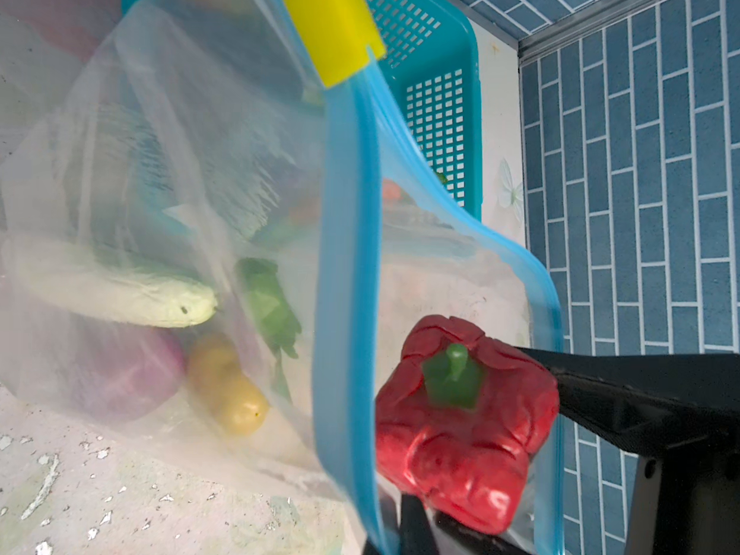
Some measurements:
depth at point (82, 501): 0.314 meters
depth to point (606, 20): 0.671 meters
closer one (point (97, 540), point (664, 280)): point (97, 540)
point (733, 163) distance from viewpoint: 0.558 meters
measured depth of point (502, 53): 0.713 meters
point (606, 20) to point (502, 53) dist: 0.179 meters
